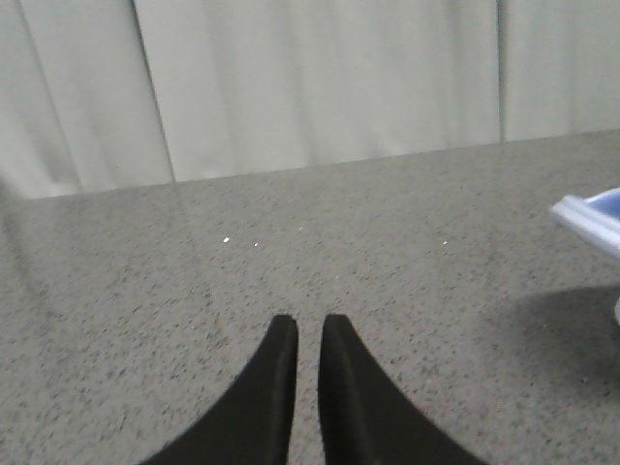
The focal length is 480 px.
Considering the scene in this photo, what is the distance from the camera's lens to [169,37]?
557 mm

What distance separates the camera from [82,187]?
2.067ft

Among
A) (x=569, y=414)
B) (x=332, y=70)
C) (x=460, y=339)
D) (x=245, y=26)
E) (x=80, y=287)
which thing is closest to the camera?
(x=569, y=414)

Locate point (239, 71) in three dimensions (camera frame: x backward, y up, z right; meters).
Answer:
(-0.578, 0.171, -0.086)

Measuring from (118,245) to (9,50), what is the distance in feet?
0.938

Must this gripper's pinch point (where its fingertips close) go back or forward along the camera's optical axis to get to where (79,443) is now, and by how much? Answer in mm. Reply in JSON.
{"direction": "forward", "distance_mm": 137}

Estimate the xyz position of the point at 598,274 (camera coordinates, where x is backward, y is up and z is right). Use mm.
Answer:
(-344, -44, 205)

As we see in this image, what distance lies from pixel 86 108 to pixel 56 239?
0.175 meters

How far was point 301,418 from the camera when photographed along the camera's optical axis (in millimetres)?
253

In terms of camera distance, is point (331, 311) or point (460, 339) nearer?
point (460, 339)

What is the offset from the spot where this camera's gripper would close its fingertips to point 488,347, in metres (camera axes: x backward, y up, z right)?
(-0.171, -0.047, 0.107)

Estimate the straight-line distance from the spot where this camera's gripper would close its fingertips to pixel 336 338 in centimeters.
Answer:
2.1

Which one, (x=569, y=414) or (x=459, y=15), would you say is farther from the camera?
(x=459, y=15)

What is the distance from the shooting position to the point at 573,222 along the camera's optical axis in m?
0.222

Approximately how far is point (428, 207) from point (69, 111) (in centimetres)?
44.0

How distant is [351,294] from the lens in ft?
1.160

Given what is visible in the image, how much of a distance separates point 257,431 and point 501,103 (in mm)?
639

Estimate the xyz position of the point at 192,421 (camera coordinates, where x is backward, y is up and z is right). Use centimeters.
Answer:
(-25.9, -11.2, -6.4)

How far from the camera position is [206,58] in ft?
1.858

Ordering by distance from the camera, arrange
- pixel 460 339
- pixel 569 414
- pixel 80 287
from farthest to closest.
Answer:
pixel 80 287, pixel 460 339, pixel 569 414

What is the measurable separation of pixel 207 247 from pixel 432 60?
0.366m

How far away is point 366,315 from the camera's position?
0.328 m

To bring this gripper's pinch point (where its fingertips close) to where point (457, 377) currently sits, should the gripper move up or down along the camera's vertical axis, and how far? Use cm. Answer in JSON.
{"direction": "down", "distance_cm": 5.9}

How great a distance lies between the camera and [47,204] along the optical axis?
603 millimetres

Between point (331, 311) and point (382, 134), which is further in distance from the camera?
point (382, 134)

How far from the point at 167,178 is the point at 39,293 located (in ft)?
0.839

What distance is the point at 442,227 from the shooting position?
17.21 inches
